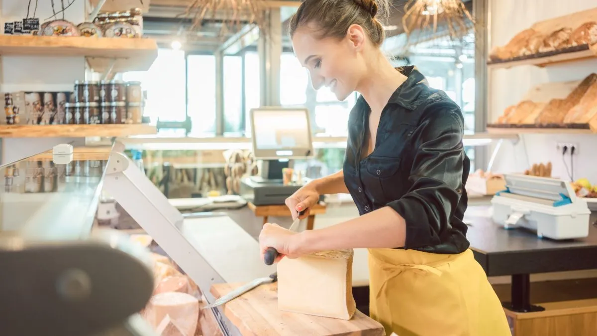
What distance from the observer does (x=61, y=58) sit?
3.07m

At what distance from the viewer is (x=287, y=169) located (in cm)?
396

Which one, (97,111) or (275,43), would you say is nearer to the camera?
(97,111)

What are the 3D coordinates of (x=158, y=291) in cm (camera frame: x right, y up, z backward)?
(-47, -42, -190)

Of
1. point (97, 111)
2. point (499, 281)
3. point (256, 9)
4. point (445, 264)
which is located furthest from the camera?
point (256, 9)

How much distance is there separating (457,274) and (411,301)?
0.13 m

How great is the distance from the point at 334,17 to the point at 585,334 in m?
2.08

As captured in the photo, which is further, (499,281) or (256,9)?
(256,9)

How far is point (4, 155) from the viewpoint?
3.05 m

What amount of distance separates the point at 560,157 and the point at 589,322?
1953mm

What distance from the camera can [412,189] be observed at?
1.21 metres

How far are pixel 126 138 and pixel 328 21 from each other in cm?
267

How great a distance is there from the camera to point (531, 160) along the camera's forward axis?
4.67 metres

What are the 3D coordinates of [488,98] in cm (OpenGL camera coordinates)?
(176, 64, -522)

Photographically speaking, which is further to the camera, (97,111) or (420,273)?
(97,111)

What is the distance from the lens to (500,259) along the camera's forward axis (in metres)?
2.37

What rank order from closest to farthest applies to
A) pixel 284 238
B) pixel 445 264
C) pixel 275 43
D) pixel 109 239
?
pixel 109 239 → pixel 284 238 → pixel 445 264 → pixel 275 43

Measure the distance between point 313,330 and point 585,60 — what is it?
3.54 metres

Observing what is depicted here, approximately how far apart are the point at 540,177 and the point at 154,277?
2.80m

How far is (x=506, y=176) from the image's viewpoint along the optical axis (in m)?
3.04

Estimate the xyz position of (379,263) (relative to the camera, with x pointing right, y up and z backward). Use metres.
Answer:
(0.22, -0.26, -1.52)

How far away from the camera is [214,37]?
8922 mm

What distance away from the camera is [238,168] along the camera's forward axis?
4.34 m
